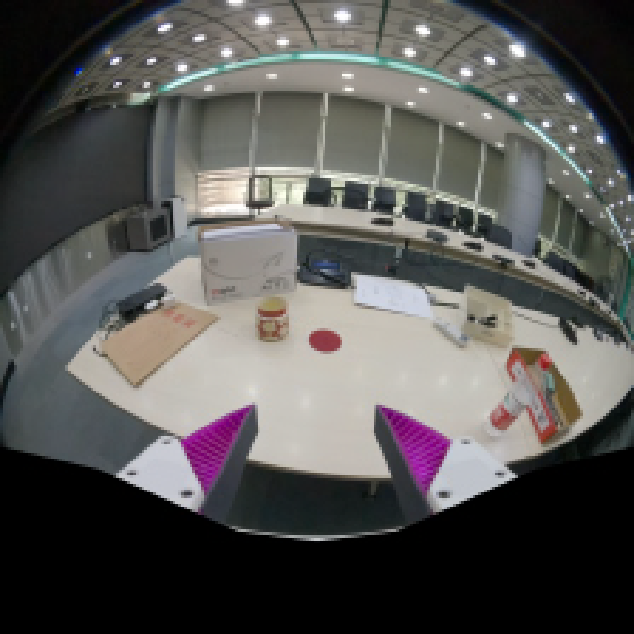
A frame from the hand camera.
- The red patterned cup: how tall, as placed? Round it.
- Its top is 0.09 meters up.
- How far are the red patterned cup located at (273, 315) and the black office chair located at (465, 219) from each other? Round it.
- Best guess: 6.13 meters.
